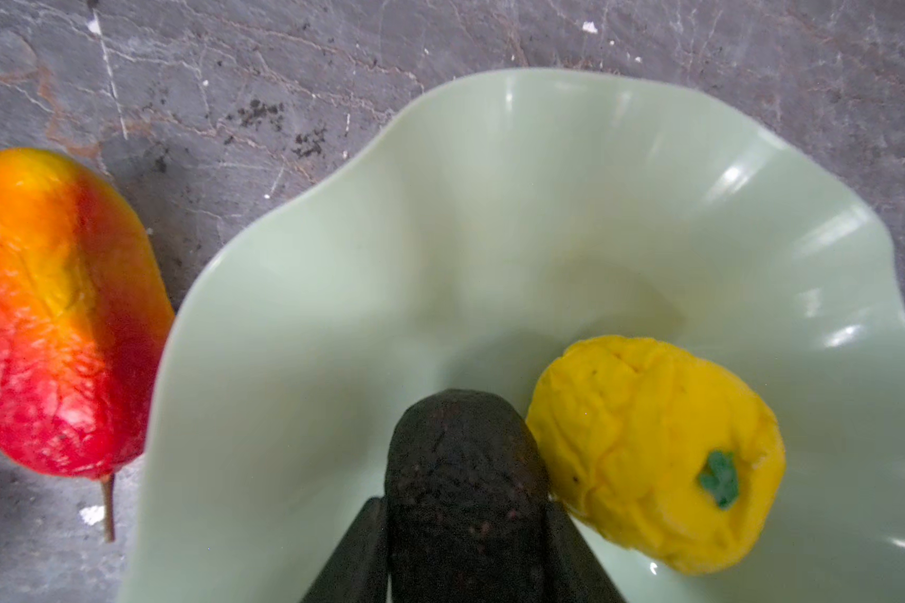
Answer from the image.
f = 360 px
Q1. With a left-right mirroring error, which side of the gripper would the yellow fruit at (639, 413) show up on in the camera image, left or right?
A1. Left.

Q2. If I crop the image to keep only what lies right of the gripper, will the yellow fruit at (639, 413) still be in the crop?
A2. Yes.

